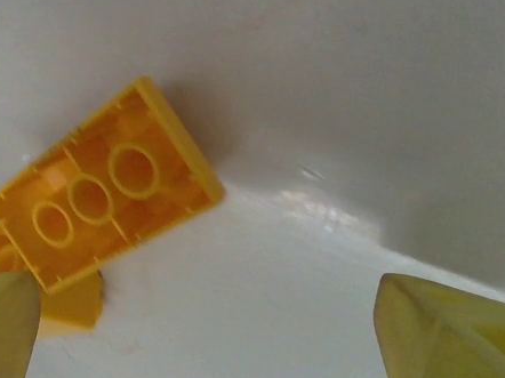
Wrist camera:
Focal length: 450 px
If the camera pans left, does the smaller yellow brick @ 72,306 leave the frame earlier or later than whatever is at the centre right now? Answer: later
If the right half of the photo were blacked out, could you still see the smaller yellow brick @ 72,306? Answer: yes
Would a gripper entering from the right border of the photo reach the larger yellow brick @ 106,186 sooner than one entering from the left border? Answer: no
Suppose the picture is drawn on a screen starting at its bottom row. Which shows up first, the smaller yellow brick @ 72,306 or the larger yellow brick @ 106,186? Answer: the smaller yellow brick
